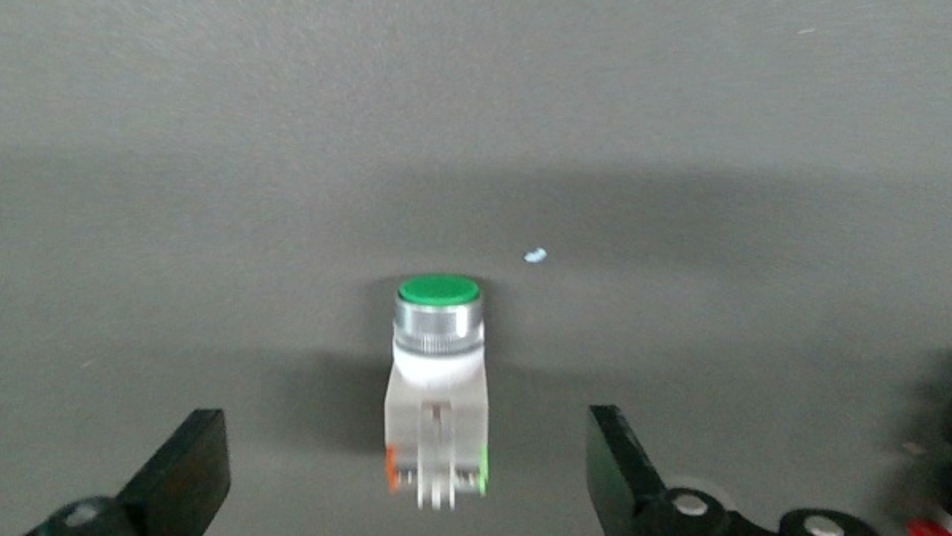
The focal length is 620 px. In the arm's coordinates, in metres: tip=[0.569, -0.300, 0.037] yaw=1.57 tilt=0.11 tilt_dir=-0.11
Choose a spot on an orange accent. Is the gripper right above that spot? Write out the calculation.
Orange accent: at (391, 455)
Where the gripper would land: (413, 416)
Error right in the picture ≈ -0.007 m
Error up in the picture ≈ -0.013 m
Picture right, in the arm's axes = (cos(yaw), sin(yaw)) = (cos(1.57), sin(1.57)) = (0.001, 1.000)
Picture up, in the arm's axes = (-sin(yaw), cos(yaw)) = (-1.000, 0.001)
Move = error right × picture right + error up × picture up = -0.007 × (0.001, 1.000) + (-0.013) × (-1.000, 0.001) = (0.013, -0.007) m
Goal = tip + move = (0.569, -0.300) + (0.013, -0.007) = (0.582, -0.307) m
Length of the move = √(0.013² + (-0.007)²) = 0.015 m
Lined up (within 0.02 m)? 0.015 < 0.02, so yes
